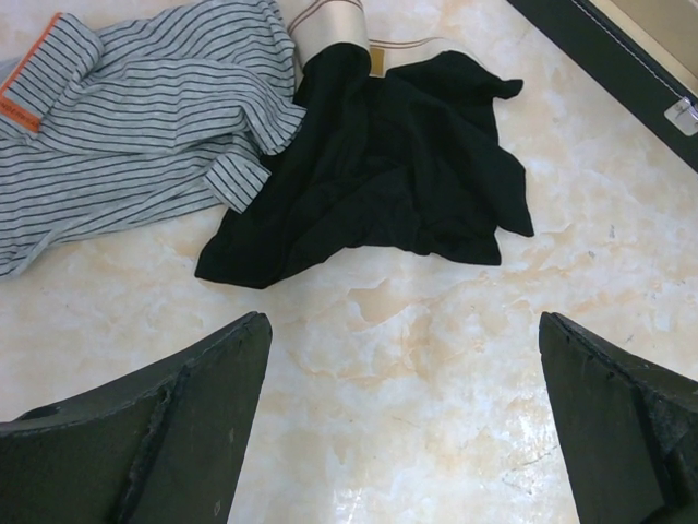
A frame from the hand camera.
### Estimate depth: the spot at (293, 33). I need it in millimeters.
335

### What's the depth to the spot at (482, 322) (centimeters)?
33.1

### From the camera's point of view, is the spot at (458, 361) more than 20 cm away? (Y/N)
Y

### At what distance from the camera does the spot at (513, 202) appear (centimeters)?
31.0

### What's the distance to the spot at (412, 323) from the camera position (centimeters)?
33.1

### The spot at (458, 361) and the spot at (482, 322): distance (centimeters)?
3.3

